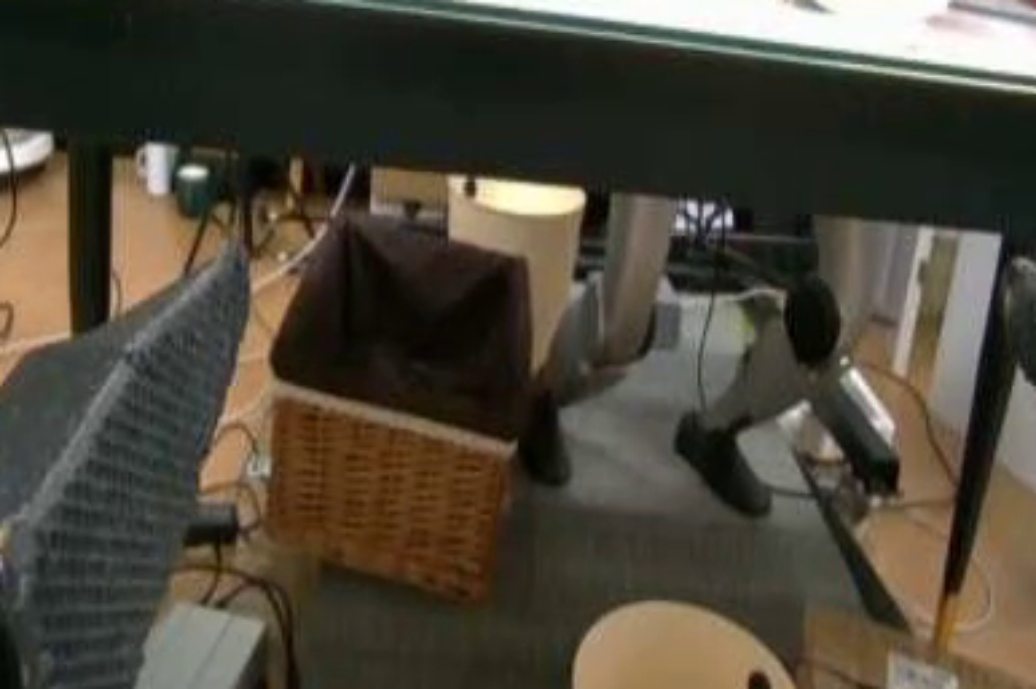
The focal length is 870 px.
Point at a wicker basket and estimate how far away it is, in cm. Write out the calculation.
Pixel: (382, 491)
Opposite edges: (271, 462), (496, 525)
Span in the image = √((496 − 271)² + (525 − 462)²) = 234 px
True span ≈ 28.8 cm
Depth = focal length × true span / span in the image = 870 × 28.8 / 234 = 107.1 cm
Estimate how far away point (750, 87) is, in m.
0.287
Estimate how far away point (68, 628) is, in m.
0.078
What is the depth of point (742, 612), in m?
1.198
